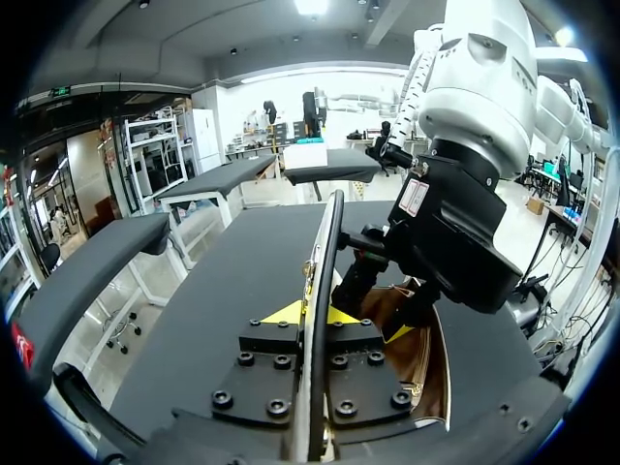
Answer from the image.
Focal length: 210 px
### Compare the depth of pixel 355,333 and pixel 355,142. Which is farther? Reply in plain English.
Out of pixel 355,333 and pixel 355,142, the one further from the camera is pixel 355,142.

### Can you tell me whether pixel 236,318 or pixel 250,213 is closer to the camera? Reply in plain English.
Pixel 236,318 and pixel 250,213 differ in depth, and the closer of them is pixel 236,318.

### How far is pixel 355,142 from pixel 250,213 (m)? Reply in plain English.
Going straight from pixel 355,142 to pixel 250,213 covers 4.694 m.

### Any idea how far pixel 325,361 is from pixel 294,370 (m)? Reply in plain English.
Going straight from pixel 325,361 to pixel 294,370 covers 0.012 m.

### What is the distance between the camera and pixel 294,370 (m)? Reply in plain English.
Pixel 294,370 sits 0.062 m from the camera.

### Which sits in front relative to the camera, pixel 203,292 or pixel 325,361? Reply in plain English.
Checking pixel 203,292 against pixel 325,361, the one with less depth is pixel 325,361.

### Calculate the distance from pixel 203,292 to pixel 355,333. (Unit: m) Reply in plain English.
The distance of pixel 203,292 from pixel 355,333 is about 0.406 m.

